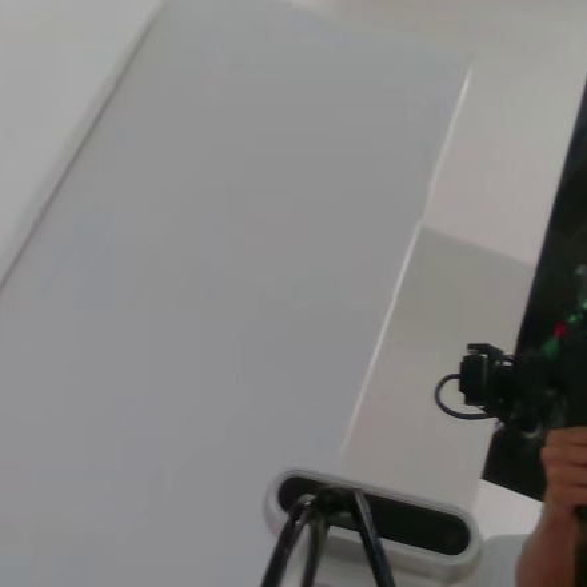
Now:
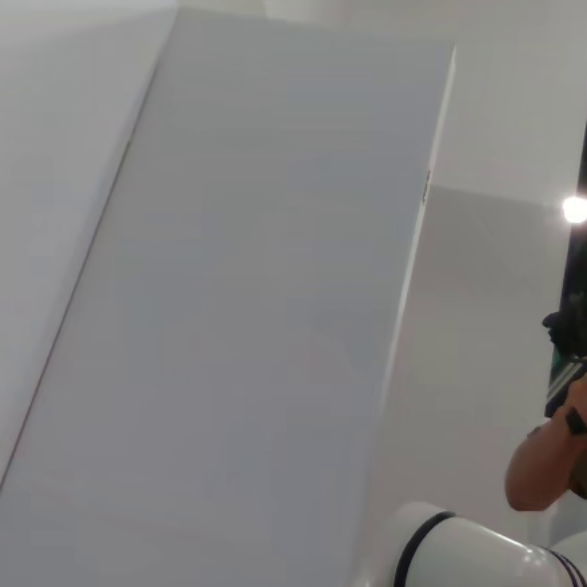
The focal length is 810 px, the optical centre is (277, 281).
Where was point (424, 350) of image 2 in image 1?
[369, 385]
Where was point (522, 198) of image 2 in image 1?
[487, 246]
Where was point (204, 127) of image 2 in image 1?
[194, 98]
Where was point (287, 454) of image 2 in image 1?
[237, 471]
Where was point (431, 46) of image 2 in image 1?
[449, 56]
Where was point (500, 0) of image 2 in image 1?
[491, 47]
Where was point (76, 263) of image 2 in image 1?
[27, 222]
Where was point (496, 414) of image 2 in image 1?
[433, 462]
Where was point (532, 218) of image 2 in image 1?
[495, 268]
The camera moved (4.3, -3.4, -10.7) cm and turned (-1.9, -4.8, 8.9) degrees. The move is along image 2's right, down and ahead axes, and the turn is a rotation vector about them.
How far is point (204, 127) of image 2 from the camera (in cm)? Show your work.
Same point in image 1: (194, 98)
Lens distortion: small
Corrected for the turn = (194, 98) rotated by (1.9, 4.8, -8.9) degrees = (232, 81)
Shift in y = 81 - 127 = -46 px
Pixels from centre = 81 - 281 = -200 px
Depth = (focal length × move down - pixels from centre × move ahead) / shift = (810 × (-3.4) - (-200) × (-10.7)) / (-46) = (-2754 - 2140) / (-46) = -4894 / (-46) = 106.4 cm
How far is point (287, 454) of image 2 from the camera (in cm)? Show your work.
Same point in image 1: (237, 471)
Lens distortion: small
Corrected for the turn = (237, 471) rotated by (1.9, 4.8, -8.9) degrees = (332, 442)
Shift in x = 332 - 287 = 45 px
Pixels from centre = 332 - 277 = 55 px
Depth = (focal length × move right - pixels from centre × move ahead) / shift = (810 × 4.3 - 55 × (-10.7)) / 45 = (3483 - (-588.5)) / 45 = 4071.5 / 45 = 90.5 cm
